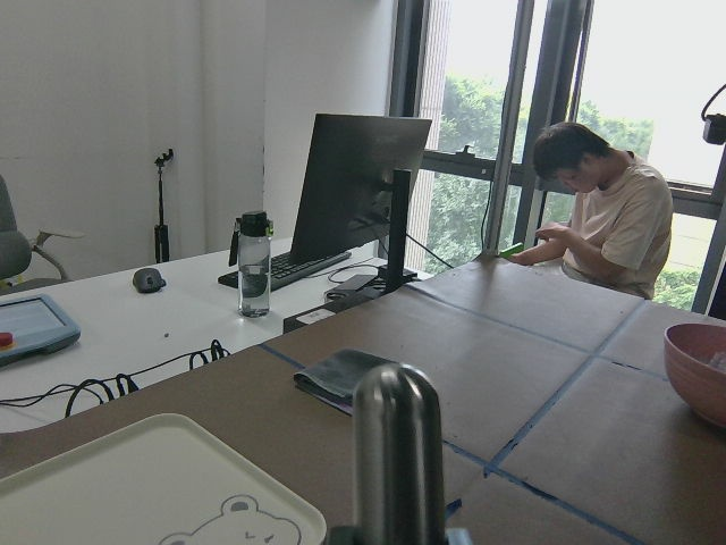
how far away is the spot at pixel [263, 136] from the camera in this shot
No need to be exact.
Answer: 231 cm
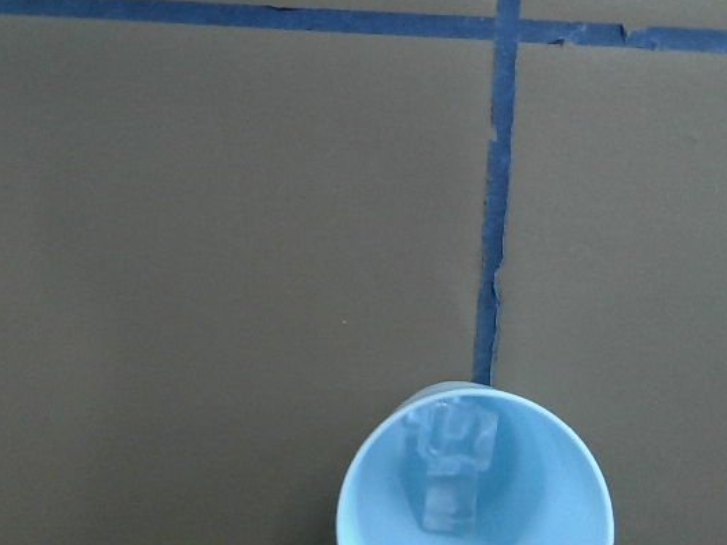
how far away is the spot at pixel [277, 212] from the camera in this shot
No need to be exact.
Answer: 27 cm
